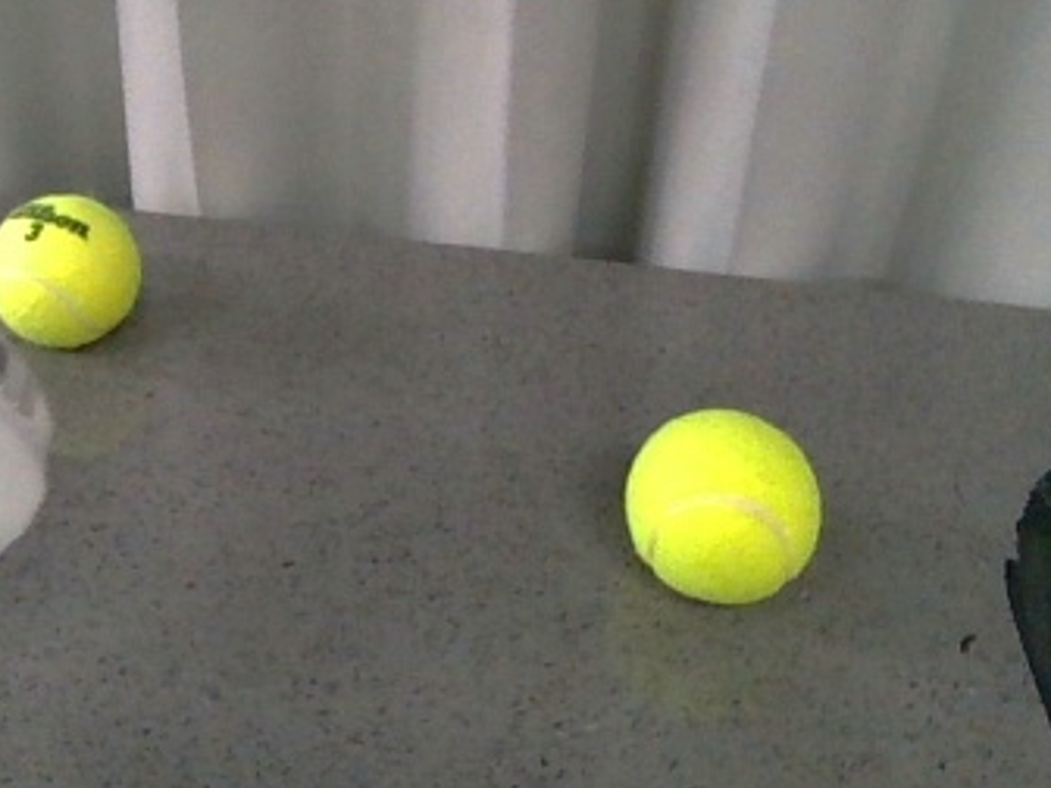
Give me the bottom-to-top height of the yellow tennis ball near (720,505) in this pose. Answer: 0.063 metres.
